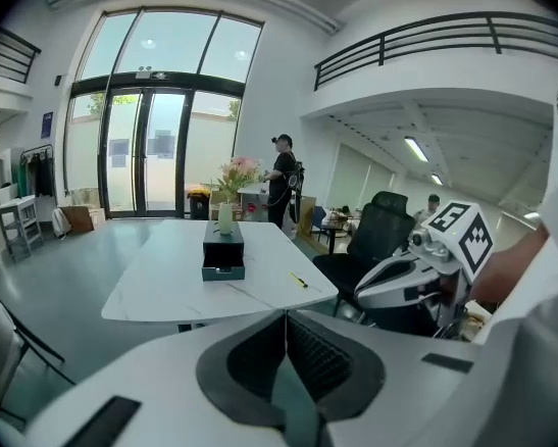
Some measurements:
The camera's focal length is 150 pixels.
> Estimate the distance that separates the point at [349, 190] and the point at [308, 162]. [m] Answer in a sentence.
I get 1.69 metres.
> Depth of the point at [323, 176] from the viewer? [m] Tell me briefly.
About 3.63 metres from the camera.
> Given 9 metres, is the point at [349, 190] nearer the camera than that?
yes
